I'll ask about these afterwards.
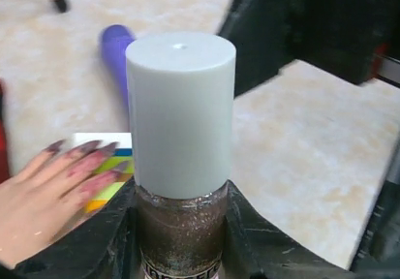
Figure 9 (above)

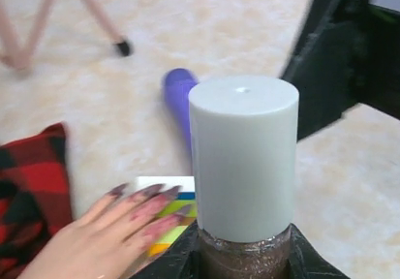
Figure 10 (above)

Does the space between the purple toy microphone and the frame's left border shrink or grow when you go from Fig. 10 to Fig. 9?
Shrink.
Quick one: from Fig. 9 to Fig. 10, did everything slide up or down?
Down.
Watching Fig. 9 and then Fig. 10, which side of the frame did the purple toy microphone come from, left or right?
Left.
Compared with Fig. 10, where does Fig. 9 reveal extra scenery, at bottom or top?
Bottom.
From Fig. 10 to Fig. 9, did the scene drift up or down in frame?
Up.
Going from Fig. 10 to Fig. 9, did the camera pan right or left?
Right.
